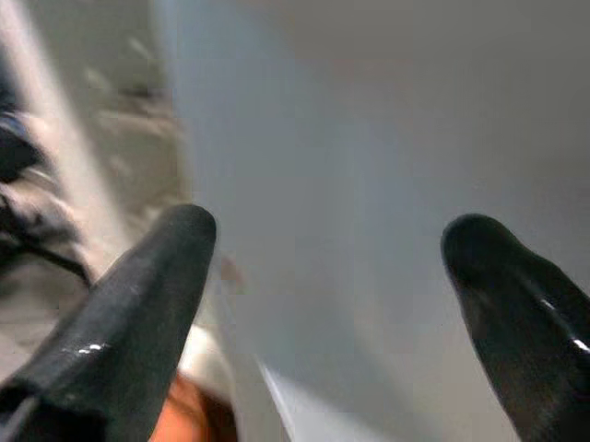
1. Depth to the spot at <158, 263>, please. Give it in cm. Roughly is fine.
~7 cm.
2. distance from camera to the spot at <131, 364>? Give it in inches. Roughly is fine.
~2 in.
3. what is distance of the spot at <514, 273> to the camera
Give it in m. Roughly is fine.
~0.07 m.
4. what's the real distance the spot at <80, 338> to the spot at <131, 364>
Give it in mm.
~9 mm.
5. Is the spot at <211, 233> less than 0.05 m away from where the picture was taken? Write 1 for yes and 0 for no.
0
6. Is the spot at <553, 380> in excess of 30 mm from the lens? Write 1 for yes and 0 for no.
1
